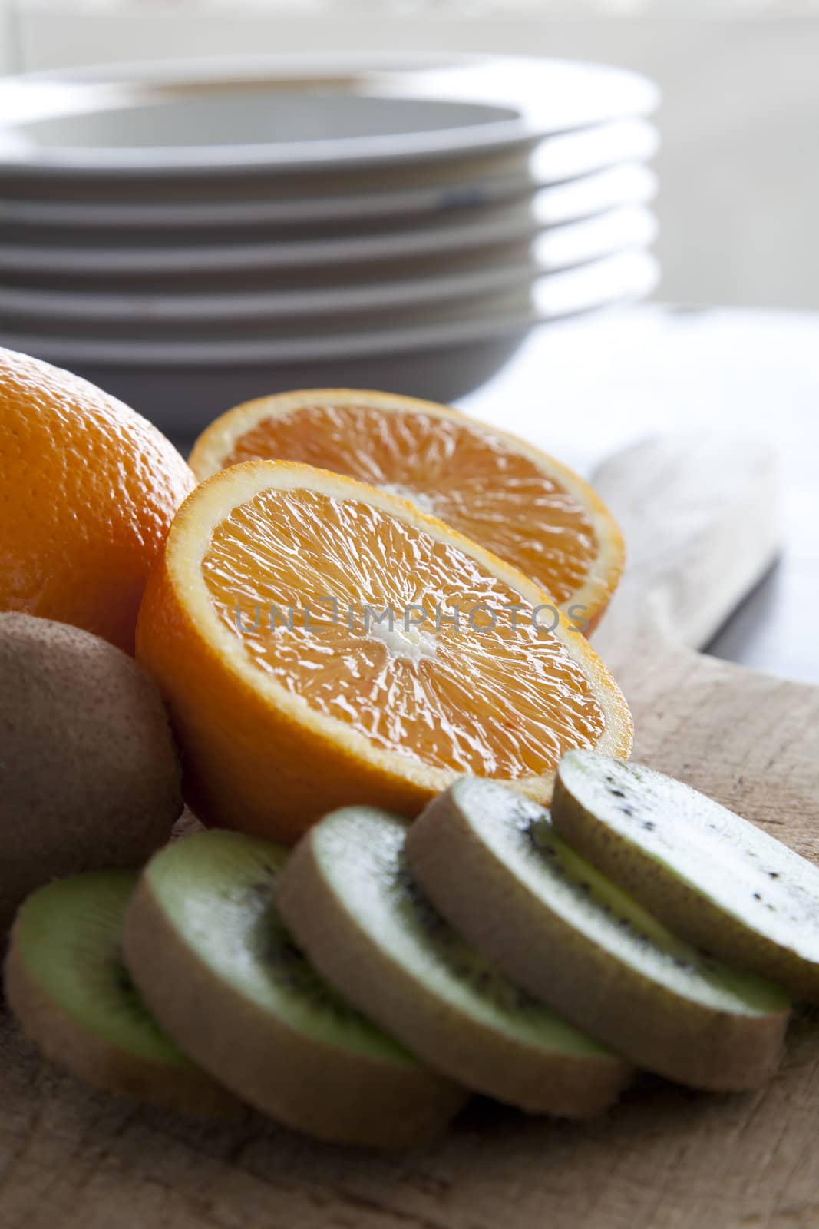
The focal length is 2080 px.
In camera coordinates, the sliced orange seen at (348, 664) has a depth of 11.8 in.
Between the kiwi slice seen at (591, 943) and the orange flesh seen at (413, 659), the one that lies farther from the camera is the orange flesh.
